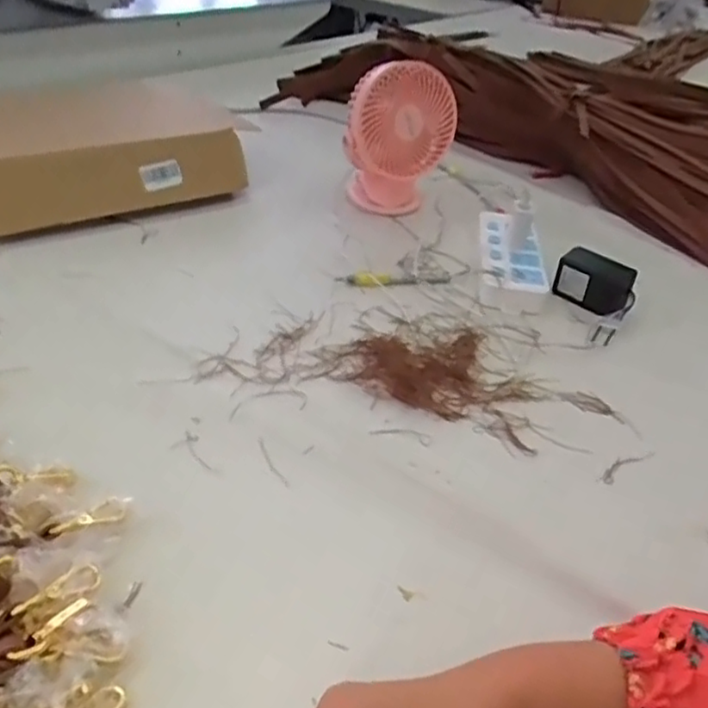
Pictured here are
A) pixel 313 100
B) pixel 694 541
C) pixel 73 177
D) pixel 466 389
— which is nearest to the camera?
pixel 694 541

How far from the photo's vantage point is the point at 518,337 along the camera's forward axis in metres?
0.670

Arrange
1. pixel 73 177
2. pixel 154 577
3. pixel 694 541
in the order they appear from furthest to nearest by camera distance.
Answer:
pixel 73 177 → pixel 694 541 → pixel 154 577

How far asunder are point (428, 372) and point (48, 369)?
1.081 feet

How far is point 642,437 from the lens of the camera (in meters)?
0.560

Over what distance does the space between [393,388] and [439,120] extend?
16.44 inches

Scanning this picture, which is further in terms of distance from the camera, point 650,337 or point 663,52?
point 663,52

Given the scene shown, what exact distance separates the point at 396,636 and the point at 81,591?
189mm

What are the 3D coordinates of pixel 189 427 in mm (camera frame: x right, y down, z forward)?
(-131, 59, 527)

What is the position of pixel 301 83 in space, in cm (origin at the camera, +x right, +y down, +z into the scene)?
(-9.5, -49.3, 120.7)

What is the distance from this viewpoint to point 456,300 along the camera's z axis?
0.706m

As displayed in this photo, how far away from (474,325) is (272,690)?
1.347 ft

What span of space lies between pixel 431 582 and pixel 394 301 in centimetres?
33.4

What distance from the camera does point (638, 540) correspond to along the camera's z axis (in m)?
0.468

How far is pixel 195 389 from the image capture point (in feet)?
1.812

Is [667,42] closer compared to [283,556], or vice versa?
[283,556]

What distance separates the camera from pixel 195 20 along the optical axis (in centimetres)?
124.3

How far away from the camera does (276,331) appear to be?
2.057ft

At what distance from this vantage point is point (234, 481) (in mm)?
491

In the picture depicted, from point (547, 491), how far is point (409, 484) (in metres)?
0.105

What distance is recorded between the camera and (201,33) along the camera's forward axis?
1.267 meters

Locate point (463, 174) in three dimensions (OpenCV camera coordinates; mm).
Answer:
(162, -265, 978)
